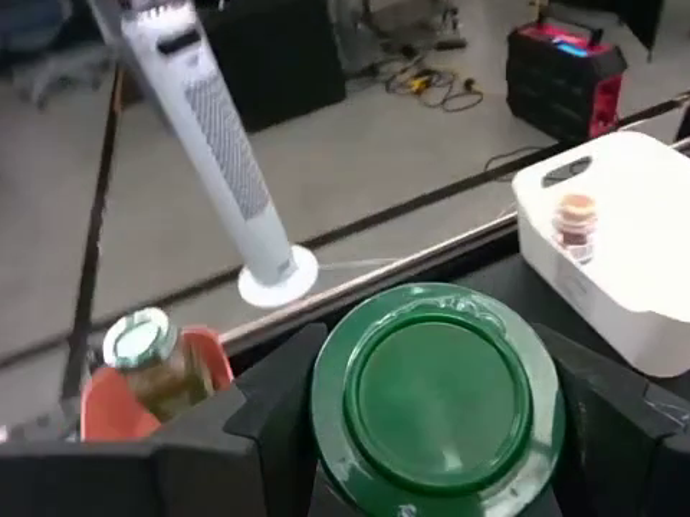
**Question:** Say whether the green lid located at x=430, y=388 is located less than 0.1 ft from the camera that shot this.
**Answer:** no

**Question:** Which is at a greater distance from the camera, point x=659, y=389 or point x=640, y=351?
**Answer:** point x=640, y=351

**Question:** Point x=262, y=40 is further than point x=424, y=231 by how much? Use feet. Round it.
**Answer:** about 2 ft

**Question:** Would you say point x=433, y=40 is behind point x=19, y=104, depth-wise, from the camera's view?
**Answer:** no

